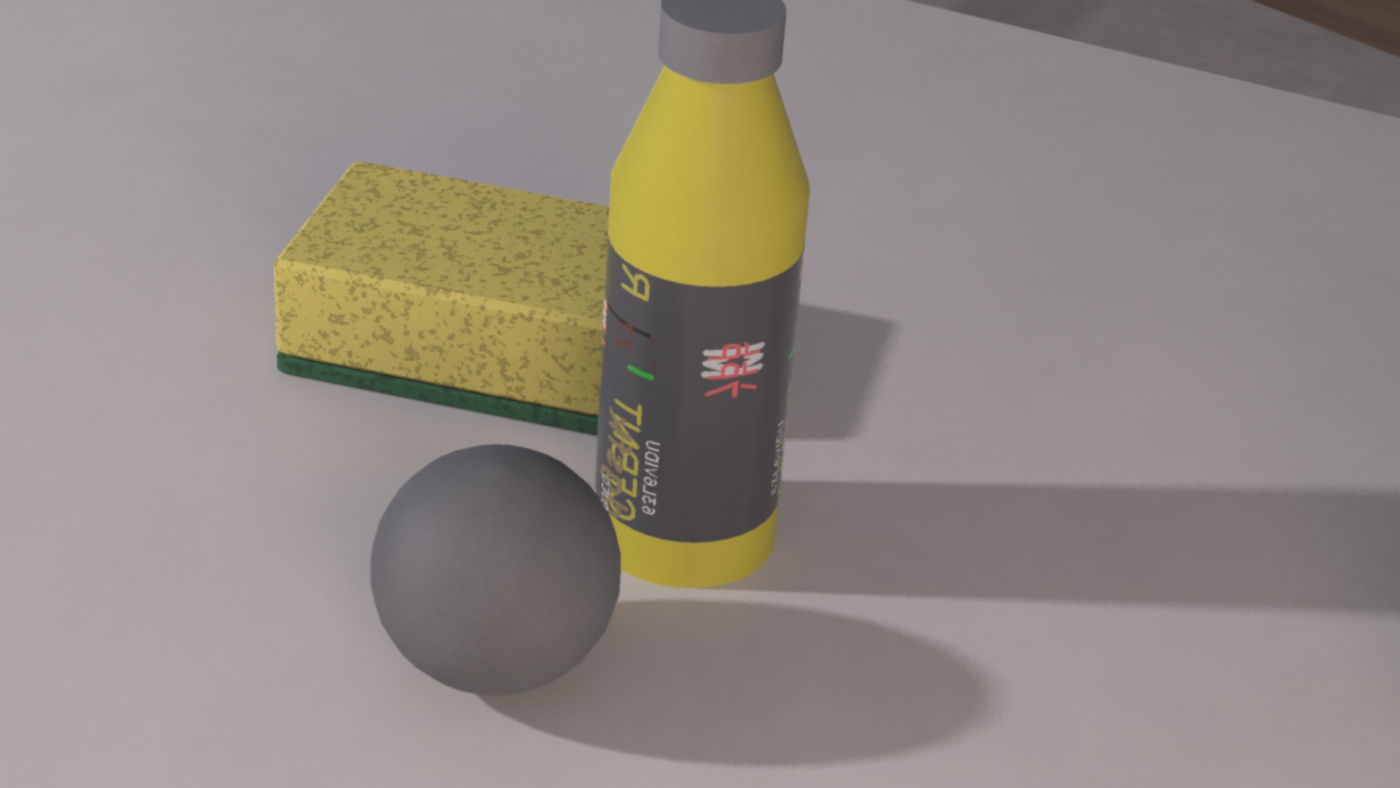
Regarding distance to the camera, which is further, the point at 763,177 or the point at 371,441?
the point at 371,441

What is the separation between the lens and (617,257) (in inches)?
25.10

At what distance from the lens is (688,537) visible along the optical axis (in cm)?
66.9

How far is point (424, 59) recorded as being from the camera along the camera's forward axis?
0.93 meters

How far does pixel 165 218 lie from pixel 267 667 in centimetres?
22.7

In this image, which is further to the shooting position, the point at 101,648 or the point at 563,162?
the point at 563,162

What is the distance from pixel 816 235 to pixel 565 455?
15.2 centimetres

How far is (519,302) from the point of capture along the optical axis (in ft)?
2.36

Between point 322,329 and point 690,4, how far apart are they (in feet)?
0.59

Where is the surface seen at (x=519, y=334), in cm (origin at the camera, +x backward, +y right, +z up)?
(-72.1, -5.1, 1.7)

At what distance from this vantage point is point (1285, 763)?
0.64m

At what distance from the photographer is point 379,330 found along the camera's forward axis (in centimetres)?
73.2

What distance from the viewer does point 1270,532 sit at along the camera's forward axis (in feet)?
2.35

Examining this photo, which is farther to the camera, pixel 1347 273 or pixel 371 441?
pixel 1347 273

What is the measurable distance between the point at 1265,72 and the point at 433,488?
261.1 centimetres

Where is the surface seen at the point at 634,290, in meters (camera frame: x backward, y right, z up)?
(-0.635, -0.016, 0.026)

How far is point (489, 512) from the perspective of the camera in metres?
0.60
